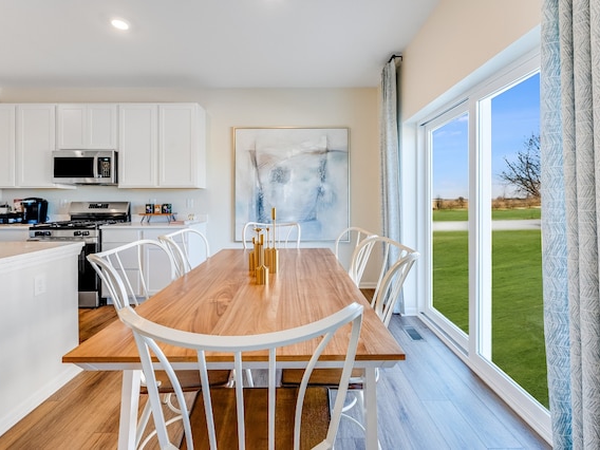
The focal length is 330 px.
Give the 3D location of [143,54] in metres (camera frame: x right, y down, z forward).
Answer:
(-1.57, -1.70, 3.27)

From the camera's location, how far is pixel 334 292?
50.4 inches

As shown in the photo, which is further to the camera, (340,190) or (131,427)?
(340,190)

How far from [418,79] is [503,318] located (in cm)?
206

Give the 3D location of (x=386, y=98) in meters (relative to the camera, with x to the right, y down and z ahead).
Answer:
(0.89, -1.31, 3.46)

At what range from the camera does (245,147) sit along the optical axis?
4188mm

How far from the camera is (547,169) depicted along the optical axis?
120 cm

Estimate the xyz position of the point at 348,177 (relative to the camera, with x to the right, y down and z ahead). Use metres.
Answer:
(0.60, -0.59, 4.20)

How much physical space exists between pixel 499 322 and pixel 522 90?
144 centimetres

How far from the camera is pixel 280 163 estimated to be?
4187mm

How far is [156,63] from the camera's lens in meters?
3.49

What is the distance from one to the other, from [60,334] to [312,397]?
73.5 inches

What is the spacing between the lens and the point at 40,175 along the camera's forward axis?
3.89 m

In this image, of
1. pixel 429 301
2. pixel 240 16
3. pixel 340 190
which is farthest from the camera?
pixel 340 190

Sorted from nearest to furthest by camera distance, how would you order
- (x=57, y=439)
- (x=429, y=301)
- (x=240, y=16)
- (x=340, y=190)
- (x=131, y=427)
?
(x=131, y=427), (x=57, y=439), (x=240, y=16), (x=429, y=301), (x=340, y=190)

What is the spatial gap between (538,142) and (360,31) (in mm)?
1780

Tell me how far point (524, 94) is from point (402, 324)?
2.13m

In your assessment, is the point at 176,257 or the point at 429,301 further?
the point at 429,301

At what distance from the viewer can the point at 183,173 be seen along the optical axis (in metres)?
3.92

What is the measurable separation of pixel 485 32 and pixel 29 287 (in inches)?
117

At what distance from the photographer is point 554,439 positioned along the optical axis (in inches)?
45.6

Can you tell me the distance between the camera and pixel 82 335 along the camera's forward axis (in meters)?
2.82

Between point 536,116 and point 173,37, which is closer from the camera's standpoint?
point 536,116
